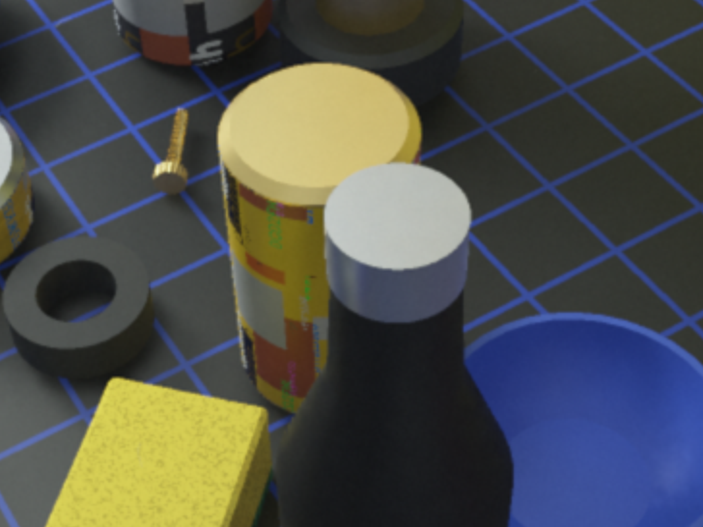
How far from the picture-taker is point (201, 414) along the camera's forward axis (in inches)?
20.26

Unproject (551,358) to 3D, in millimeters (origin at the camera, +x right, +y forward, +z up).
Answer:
(72, 555, -34)

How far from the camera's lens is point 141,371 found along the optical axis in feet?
1.895

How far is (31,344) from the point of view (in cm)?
56.6

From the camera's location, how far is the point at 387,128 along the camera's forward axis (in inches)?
19.22

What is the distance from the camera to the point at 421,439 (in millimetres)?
346

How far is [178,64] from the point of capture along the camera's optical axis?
68.8cm

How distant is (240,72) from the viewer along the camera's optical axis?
0.691m

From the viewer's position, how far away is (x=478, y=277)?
1.992 ft

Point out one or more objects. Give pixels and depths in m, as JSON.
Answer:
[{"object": "bolt", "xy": [172, 170], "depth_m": 0.630}]
